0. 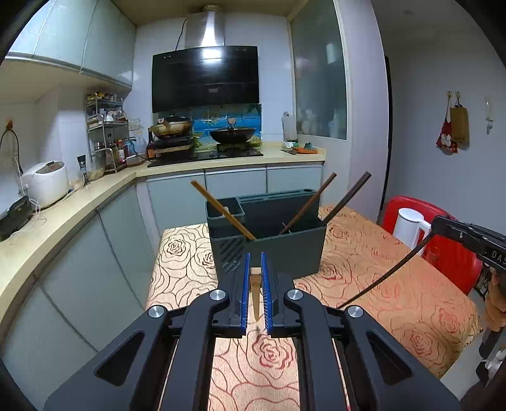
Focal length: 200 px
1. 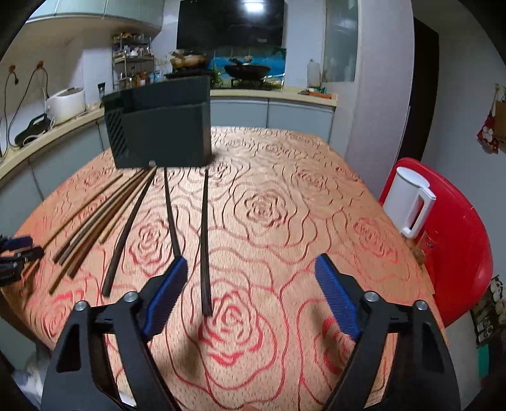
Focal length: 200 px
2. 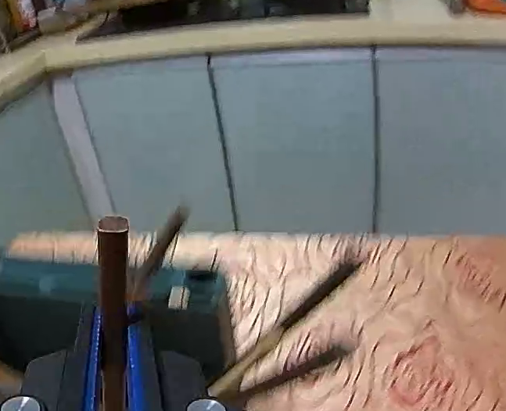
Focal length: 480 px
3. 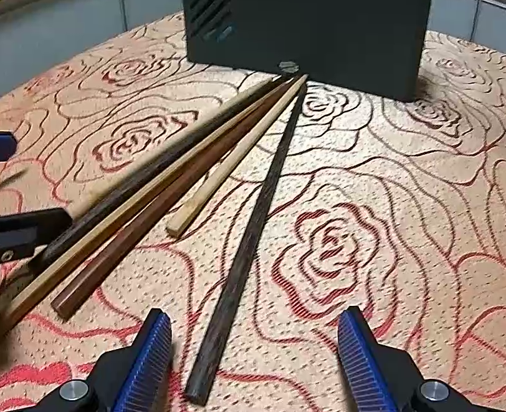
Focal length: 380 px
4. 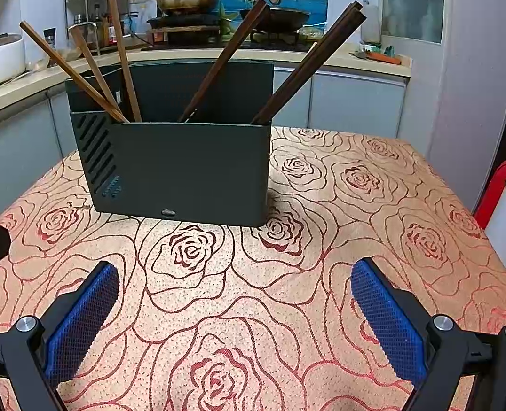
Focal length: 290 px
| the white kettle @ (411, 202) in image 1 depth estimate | 44.5 centimetres |
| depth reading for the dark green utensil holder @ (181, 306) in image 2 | 24.5 centimetres |
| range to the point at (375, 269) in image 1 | 17.0 centimetres |
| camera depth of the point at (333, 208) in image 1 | 25.4 centimetres |
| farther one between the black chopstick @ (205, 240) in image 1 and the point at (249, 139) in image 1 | The point at (249, 139) in image 1 |
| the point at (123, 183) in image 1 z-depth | 28.1 centimetres |
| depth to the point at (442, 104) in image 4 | 71.2 centimetres |
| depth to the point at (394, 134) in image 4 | 106.4 centimetres |
